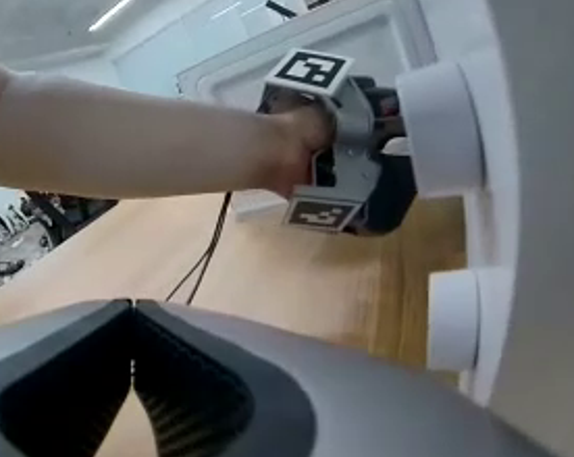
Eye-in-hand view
In camera coordinates, pixel x=119, y=13 has a depth of 4.63 m.
Pixel x=200, y=44 has a depth from the camera of 4.88 m.
The estimated depth of pixel x=167, y=40 from the camera is 4.89 m.
The estimated depth of pixel x=102, y=65 from the camera is 5.03 m.
Pixel x=167, y=40 and pixel x=102, y=65 sit about 1.56 m from each other.
